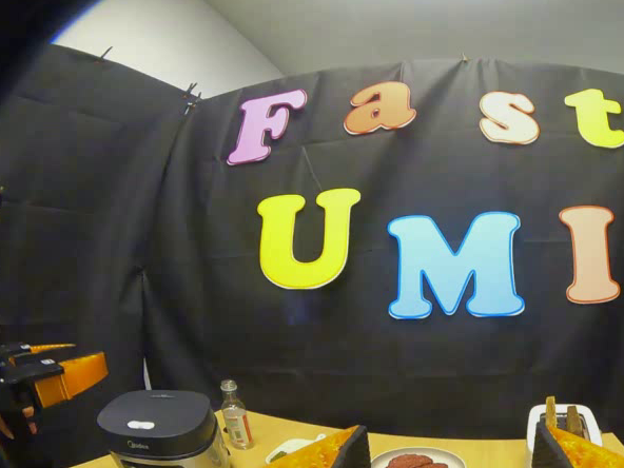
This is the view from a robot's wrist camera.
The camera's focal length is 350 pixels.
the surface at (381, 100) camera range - 111.8 cm
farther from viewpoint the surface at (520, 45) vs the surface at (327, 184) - the surface at (520, 45)
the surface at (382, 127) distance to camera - 107.5 cm
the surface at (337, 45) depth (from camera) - 275.4 cm
